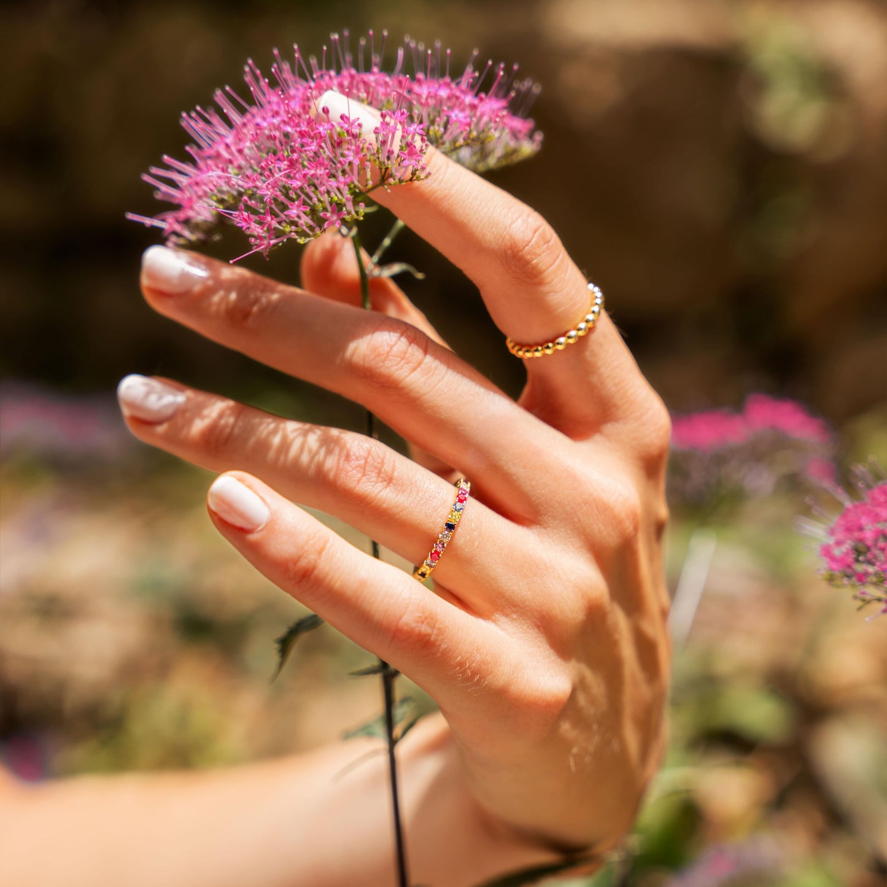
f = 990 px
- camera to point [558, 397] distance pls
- 19.5 cm.
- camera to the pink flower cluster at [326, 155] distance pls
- 16.5 cm.
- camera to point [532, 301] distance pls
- 18.3 cm.
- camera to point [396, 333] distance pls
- 18.4 cm.
